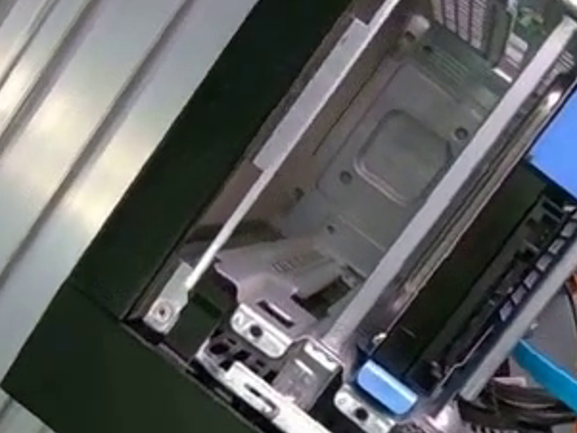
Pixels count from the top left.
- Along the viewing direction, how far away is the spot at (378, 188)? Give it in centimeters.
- 35.3cm
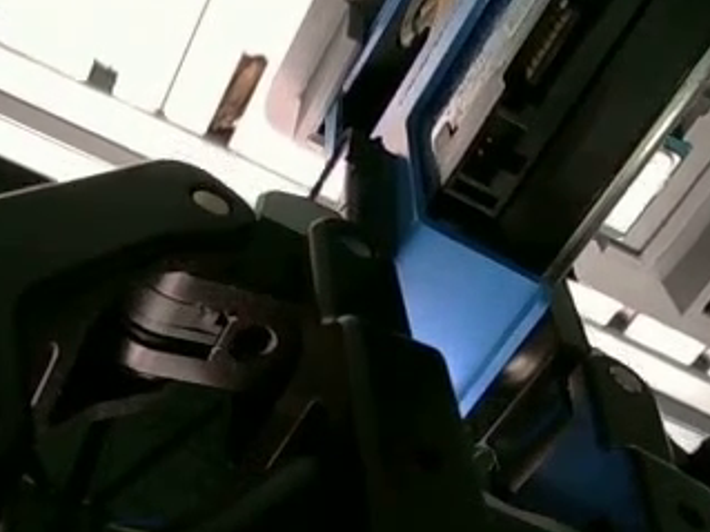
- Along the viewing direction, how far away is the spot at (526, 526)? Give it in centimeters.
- 8.9cm
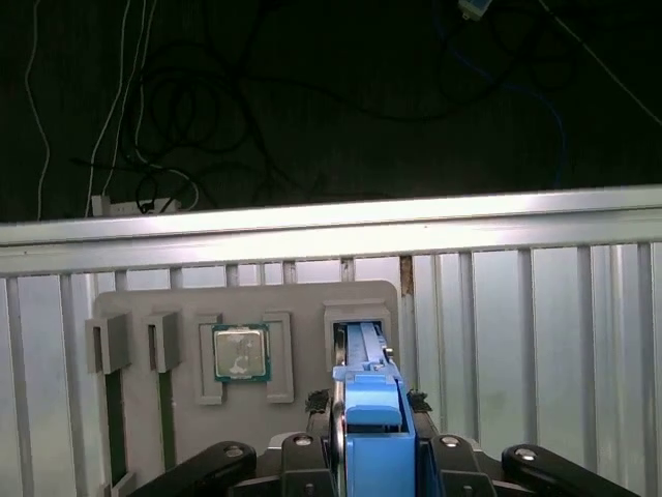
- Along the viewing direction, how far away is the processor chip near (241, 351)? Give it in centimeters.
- 26.2cm
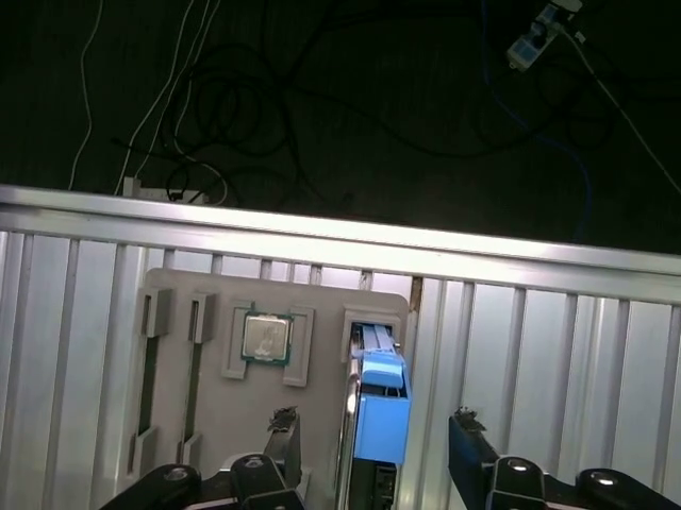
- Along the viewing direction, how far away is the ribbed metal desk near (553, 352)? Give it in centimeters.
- 32.4cm
